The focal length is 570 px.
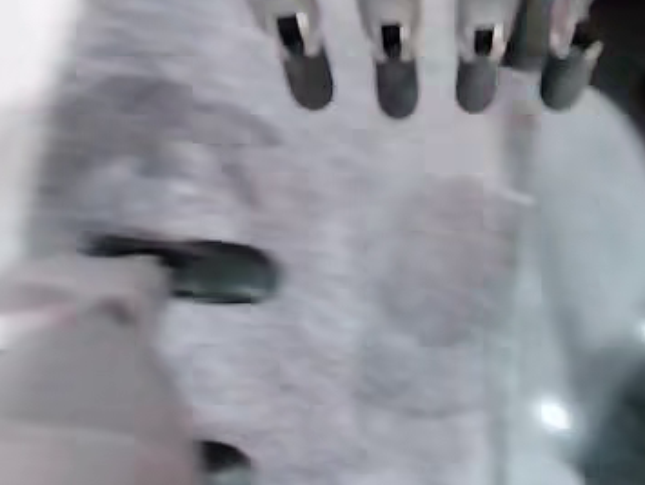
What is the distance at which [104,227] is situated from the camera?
0.684 m

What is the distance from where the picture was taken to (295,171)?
0.701 metres

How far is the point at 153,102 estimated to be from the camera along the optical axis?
2.210 ft

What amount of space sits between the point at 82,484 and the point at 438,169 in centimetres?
58.4

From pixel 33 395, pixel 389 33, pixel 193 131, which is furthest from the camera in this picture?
pixel 193 131

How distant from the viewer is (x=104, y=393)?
0.956ft

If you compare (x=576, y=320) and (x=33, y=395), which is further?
(x=576, y=320)

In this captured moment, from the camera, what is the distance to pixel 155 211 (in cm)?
68.8

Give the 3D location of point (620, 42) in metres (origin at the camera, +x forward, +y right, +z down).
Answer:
(0.055, 0.031, -0.021)

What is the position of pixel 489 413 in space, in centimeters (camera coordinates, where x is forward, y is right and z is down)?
(77.5, 23.3, 24.1)

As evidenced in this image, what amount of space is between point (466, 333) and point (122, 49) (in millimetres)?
527

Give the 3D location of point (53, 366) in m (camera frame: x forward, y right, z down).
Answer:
(0.300, -0.122, 0.058)

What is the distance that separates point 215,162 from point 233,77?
0.325ft

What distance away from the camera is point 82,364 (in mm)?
308

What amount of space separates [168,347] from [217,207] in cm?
16.9

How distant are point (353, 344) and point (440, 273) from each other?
5.71 inches

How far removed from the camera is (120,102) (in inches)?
26.37

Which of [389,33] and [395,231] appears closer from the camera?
[389,33]

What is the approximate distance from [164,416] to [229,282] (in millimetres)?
378

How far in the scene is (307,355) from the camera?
2.386 feet

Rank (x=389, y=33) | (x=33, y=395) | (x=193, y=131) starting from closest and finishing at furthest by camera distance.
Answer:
(x=389, y=33) < (x=33, y=395) < (x=193, y=131)

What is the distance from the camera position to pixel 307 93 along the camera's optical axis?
168 mm
